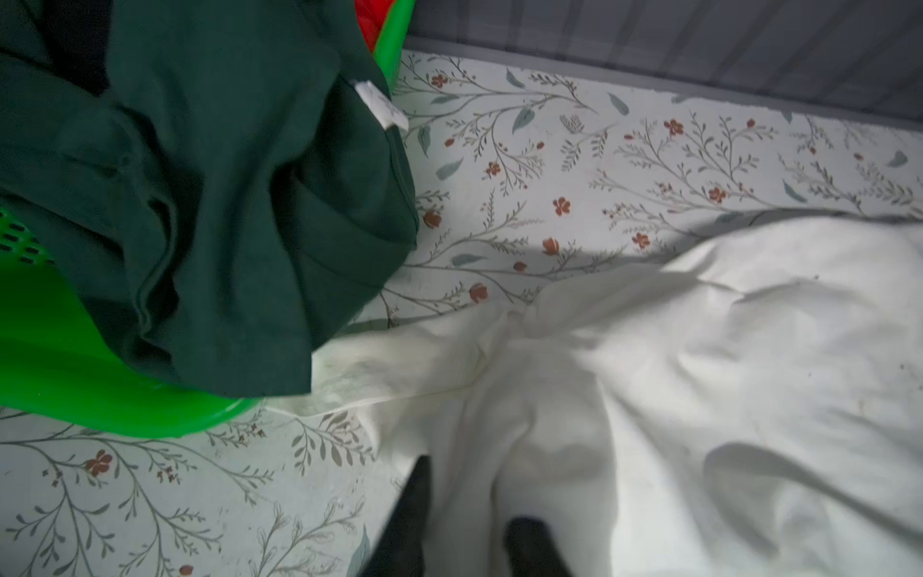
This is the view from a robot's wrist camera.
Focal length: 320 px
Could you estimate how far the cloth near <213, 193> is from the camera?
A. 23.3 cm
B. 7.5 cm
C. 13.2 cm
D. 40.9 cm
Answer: C
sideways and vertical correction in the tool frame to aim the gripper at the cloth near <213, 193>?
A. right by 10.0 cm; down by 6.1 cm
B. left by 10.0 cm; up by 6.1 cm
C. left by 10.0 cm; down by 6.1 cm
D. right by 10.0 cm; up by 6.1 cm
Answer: B
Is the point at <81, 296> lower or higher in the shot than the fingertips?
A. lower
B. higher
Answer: B
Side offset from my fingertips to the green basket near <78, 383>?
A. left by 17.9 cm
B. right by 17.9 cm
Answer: A
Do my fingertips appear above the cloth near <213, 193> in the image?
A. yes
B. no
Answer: B
